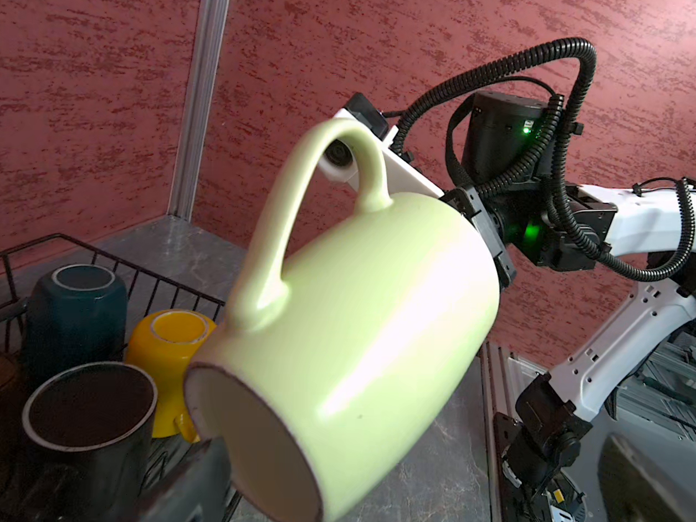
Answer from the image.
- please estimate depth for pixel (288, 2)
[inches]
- 27.7 inches, roughly.
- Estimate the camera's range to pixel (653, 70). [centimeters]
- Roughly 55.5 centimeters.
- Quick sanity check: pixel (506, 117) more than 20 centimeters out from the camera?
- Yes.
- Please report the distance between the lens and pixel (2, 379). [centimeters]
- Roughly 34.9 centimeters from the viewpoint.
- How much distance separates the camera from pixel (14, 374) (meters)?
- The depth is 0.355 meters.
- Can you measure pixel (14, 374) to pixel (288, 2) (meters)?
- About 0.654 meters.
